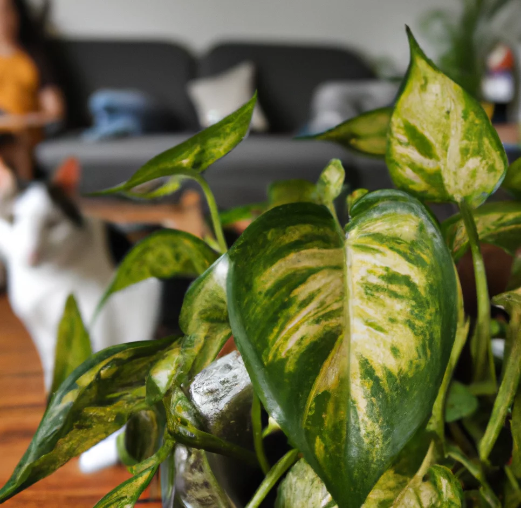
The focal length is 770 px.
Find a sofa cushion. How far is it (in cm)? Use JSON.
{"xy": [221, 176], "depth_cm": 349.9}
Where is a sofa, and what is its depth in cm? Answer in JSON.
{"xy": [170, 91], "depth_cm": 431.4}
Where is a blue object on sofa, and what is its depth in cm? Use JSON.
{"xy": [122, 114], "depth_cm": 392.1}
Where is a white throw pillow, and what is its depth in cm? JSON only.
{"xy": [226, 96], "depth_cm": 408.5}
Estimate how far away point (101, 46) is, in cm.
427.5
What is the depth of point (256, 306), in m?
1.48
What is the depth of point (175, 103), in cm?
430.8
